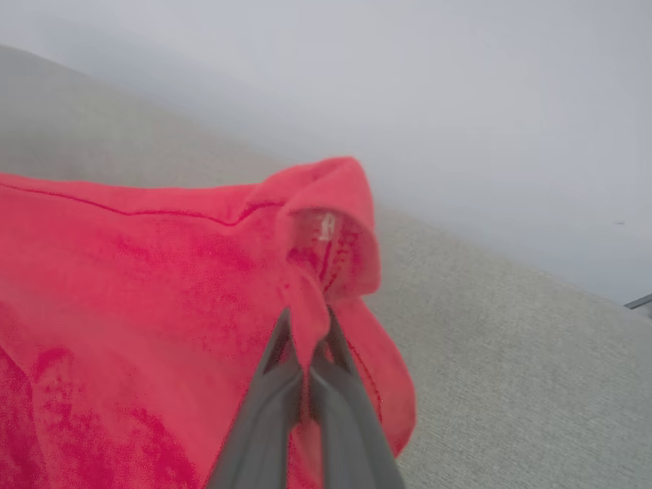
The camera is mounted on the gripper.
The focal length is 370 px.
From the camera, how far is pixel x=334, y=36, in millimeters? Reply in plain English.
Pixel x=334, y=36 appears at a camera distance of 377 millimeters.
distance from camera to pixel x=560, y=400, in millimeters? Reply in plain English.
Pixel x=560, y=400 appears at a camera distance of 283 millimeters.
Which lies at the greater depth: pixel x=283, y=138 or pixel x=389, y=131? Reply in plain English.
Between pixel x=389, y=131 and pixel x=283, y=138, the one that lies farther from the camera is pixel x=283, y=138.
Work out how far pixel x=68, y=137 is from the camera's viewpoint. [millimeters] Reply in plain English.
In camera coordinates, pixel x=68, y=137 has a depth of 373 millimeters.
Does pixel x=14, y=359 lie beyond 400 millimeters of the camera? Return a boolean.
false
Tell me the distance from the camera to pixel x=408, y=7. [millimeters] Reply in plain English.
In camera coordinates, pixel x=408, y=7 has a depth of 332 millimeters.
